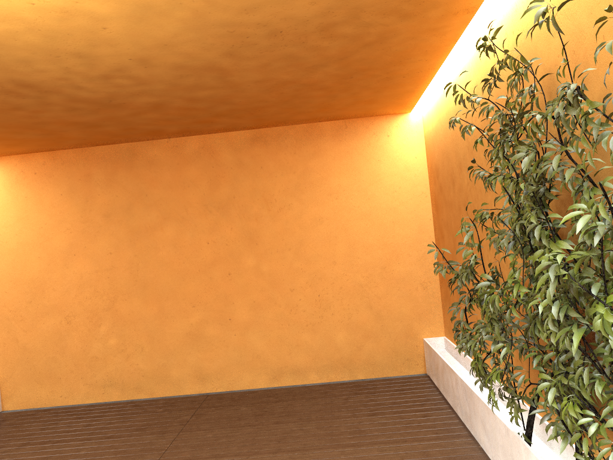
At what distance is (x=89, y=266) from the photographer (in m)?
6.25

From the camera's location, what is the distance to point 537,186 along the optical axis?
2291 millimetres

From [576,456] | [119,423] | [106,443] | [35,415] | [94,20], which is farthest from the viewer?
[35,415]

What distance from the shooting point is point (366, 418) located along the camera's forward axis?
4752 mm

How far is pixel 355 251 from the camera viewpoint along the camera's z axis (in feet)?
20.1

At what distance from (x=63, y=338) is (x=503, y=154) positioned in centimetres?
554

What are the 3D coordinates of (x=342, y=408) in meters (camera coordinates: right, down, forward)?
(0.35, 1.71, 5.08)

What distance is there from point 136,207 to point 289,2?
3.89m

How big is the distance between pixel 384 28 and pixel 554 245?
85.8 inches

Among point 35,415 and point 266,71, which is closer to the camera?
point 266,71

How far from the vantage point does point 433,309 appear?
608 cm

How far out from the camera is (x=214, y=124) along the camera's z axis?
5.78 m

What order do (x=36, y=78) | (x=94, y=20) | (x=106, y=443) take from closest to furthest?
(x=94, y=20) → (x=36, y=78) → (x=106, y=443)

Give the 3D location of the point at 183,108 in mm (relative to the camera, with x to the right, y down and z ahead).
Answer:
(-1162, -1145, 5014)

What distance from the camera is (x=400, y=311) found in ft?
20.0

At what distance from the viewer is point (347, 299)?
612cm

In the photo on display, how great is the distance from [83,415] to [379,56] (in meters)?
4.75

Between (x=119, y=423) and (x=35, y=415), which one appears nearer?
(x=119, y=423)

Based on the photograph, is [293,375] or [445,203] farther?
[293,375]

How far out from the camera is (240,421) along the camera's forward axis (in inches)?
197

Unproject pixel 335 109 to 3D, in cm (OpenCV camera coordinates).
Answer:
(31, -128, 565)

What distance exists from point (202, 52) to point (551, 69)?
7.24ft

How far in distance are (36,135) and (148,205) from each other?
1.38 m
